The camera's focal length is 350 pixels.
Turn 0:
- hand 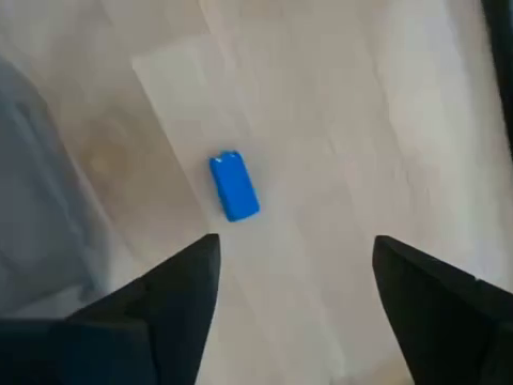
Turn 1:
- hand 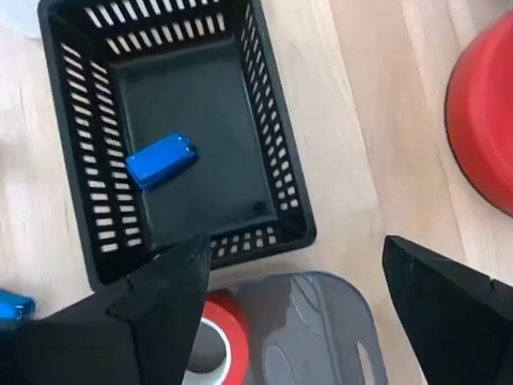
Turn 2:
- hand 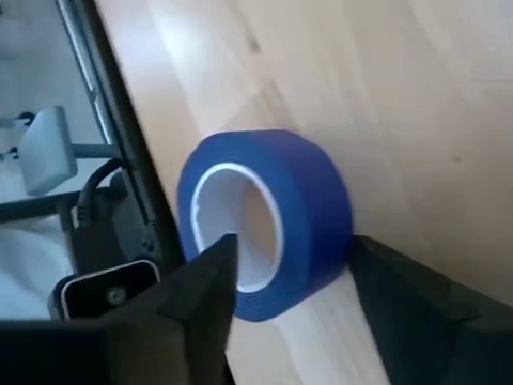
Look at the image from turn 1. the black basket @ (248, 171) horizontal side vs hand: left
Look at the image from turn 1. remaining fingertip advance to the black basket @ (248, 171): 11.8 centimeters
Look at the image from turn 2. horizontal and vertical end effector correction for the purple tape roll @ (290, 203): 0.4 centimeters left, then 1.8 centimeters up
